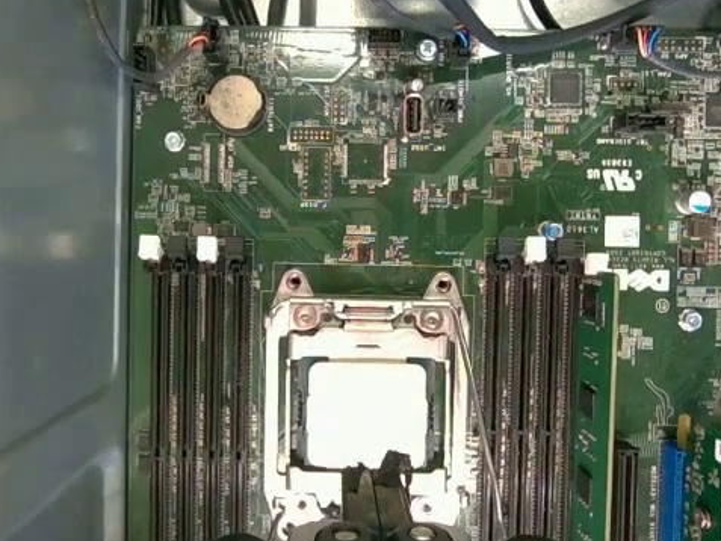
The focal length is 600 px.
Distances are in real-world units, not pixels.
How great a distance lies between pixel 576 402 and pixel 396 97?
0.13 metres

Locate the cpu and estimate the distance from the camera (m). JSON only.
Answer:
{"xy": [368, 411], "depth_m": 0.221}

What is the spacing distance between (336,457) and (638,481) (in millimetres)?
115

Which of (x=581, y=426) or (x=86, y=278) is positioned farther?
(x=581, y=426)

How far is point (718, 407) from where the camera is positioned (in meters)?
0.21

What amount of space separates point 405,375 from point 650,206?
0.367 feet

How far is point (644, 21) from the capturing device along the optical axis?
231 mm

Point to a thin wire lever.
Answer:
[475, 402]

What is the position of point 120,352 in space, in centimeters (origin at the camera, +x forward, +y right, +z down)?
(22.1, -9.0, 3.1)

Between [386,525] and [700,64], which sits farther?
[700,64]

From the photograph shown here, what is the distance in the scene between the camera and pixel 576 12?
23.6 centimetres

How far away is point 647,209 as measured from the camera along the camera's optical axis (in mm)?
227

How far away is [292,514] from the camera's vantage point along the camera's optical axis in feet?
0.74

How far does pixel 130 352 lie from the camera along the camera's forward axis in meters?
0.23

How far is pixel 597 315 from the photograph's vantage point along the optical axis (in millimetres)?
207

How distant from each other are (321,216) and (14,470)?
127mm

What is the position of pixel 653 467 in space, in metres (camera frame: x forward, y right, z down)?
(0.233, 0.111, 0.075)

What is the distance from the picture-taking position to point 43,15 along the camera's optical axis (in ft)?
0.52

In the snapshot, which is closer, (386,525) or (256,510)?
(386,525)
